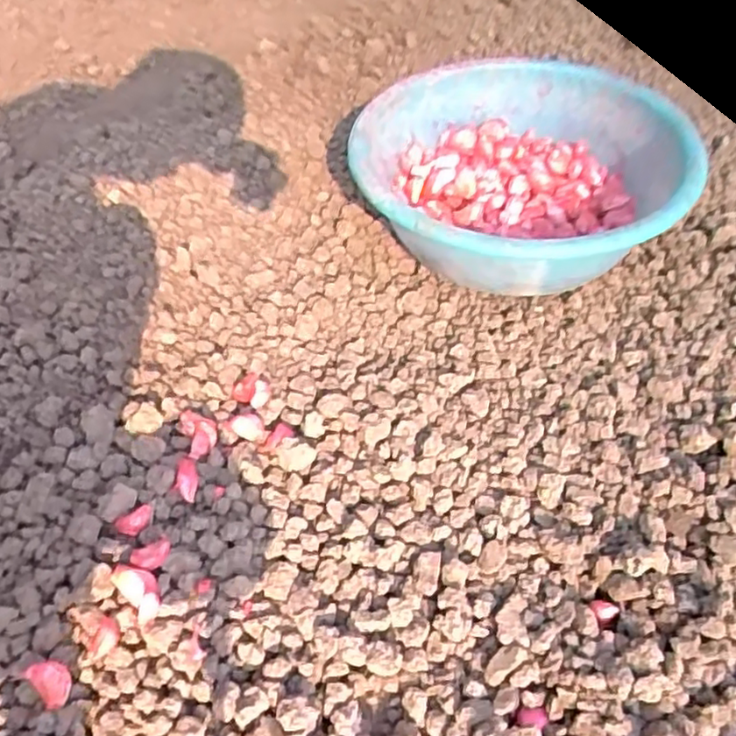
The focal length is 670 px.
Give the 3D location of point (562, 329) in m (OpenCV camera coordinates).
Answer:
(0.177, -0.035, 0.615)

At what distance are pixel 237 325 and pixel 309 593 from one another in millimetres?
266

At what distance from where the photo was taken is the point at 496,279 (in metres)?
0.58

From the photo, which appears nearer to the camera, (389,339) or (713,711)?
(713,711)

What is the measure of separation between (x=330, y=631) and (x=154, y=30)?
1031 millimetres

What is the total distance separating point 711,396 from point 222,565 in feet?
1.35

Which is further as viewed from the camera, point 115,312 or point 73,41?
point 73,41

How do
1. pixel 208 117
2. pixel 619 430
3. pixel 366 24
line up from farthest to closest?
pixel 366 24
pixel 208 117
pixel 619 430

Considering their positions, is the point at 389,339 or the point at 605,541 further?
the point at 389,339

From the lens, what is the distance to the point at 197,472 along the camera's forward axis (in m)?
0.53

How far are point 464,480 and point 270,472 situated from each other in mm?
150

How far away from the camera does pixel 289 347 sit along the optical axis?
611 mm

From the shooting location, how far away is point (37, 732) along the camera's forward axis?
41.6 centimetres

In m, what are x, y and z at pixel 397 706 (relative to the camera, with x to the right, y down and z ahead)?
(0.019, 0.214, 0.426)

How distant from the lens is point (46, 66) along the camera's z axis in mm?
1074

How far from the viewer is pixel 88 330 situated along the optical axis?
0.63 m

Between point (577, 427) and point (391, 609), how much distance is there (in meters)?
0.21

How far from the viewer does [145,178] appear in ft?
2.58

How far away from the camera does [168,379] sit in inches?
22.95

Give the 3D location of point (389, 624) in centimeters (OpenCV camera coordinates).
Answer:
(1.4, 16.8, 44.2)

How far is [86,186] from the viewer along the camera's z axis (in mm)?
780

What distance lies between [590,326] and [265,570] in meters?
0.36

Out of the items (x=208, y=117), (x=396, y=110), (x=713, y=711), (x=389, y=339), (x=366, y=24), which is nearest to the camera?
(x=713, y=711)
